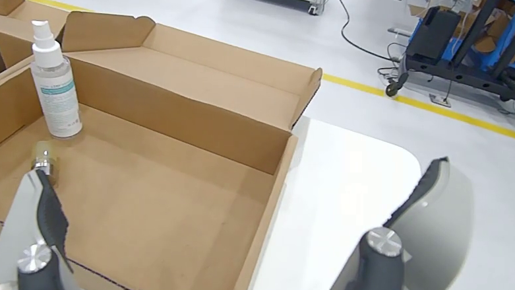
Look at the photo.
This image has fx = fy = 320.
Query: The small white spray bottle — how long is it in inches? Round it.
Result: 5 in or so.
